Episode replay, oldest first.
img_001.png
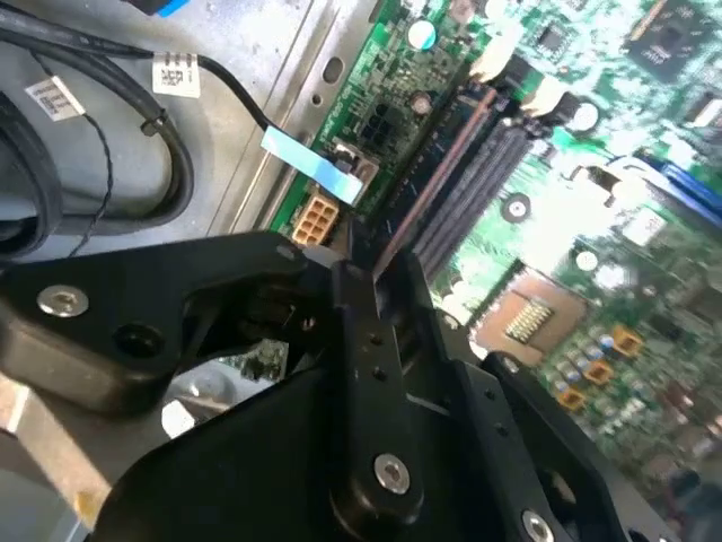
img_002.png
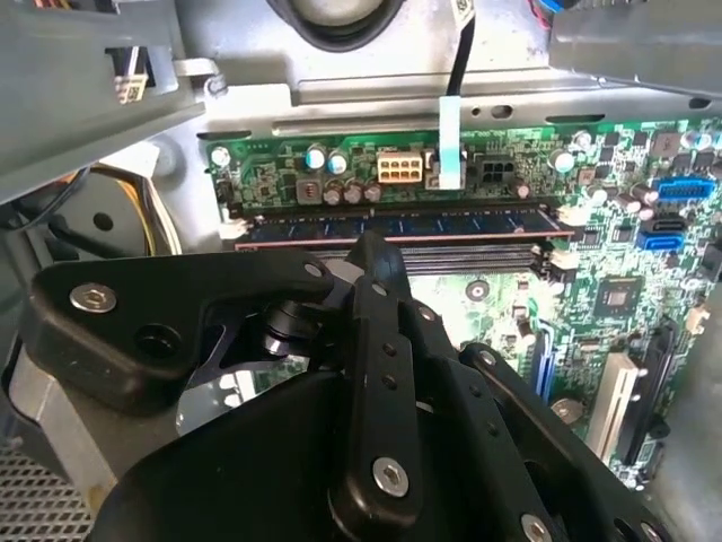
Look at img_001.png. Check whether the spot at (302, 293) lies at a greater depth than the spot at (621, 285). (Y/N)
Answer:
N
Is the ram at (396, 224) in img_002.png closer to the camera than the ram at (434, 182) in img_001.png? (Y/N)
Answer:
N
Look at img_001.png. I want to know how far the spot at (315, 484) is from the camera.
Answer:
~6.4cm
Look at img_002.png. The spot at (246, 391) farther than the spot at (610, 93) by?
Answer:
~4.0cm
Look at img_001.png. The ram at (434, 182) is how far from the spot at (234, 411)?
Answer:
~9.3cm
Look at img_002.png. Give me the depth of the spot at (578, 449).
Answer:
~9.2cm
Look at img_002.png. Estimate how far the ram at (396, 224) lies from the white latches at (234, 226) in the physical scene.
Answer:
~7.1cm
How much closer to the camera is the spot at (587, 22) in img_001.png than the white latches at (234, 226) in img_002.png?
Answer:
5.0cm
